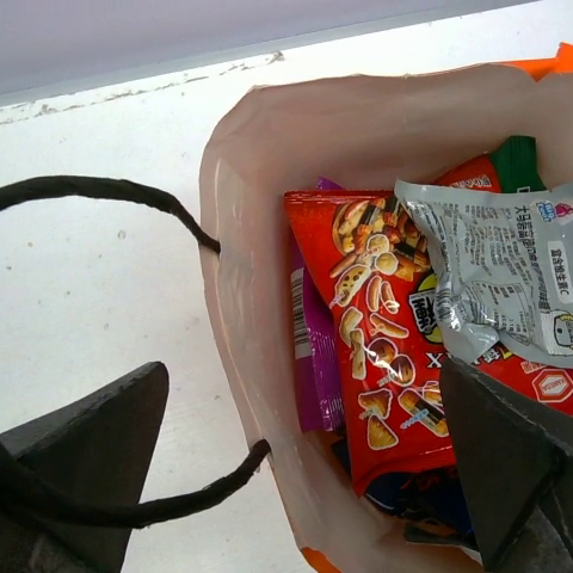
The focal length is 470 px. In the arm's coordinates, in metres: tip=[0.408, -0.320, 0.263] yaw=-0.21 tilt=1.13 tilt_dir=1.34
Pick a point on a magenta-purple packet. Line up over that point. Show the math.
Magenta-purple packet: pixel (315, 367)
Spot straight below the gripper: (302, 386)
Offset right in the picture ~ 0.006 m
Offset up in the picture ~ 0.009 m
Picture right, in the arm's axes = (cos(yaw), sin(yaw)) = (cos(-0.21), sin(-0.21)) = (0.978, -0.208)
Picture up, in the arm's axes = (-sin(yaw), cos(yaw)) = (0.208, 0.978)
Move = offset right * picture right + offset up * picture up = 0.006 * (0.978, -0.208) + 0.009 * (0.208, 0.978) = (0.008, 0.008) m
Target = tip + move = (0.408, -0.320) + (0.008, 0.008) = (0.416, -0.312) m
Distance to move = sqrt(0.008**2 + 0.008**2) = 0.011 m
Lined up before the move (within 0.02 m)? 0.011 < 0.02, so yes
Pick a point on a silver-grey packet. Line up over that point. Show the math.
Silver-grey packet: pixel (517, 265)
Spot straight below the gripper: (302, 386)
Offset right in the picture ~ 0.093 m
Offset up in the picture ~ 0.049 m
Picture right, in the arm's axes = (cos(yaw), sin(yaw)) = (cos(-0.21), sin(-0.21)) = (0.978, -0.208)
Picture up, in the arm's axes = (-sin(yaw), cos(yaw)) = (0.208, 0.978)
Move = offset right * picture right + offset up * picture up = 0.093 * (0.978, -0.208) + 0.049 * (0.208, 0.978) = (0.101, 0.029) m
Target = tip + move = (0.408, -0.320) + (0.101, 0.029) = (0.509, -0.291) m
Distance to move = sqrt(0.101**2 + 0.029**2) = 0.105 m
Lined up before the move (within 0.02 m)? 0.105 >= 0.02, so no
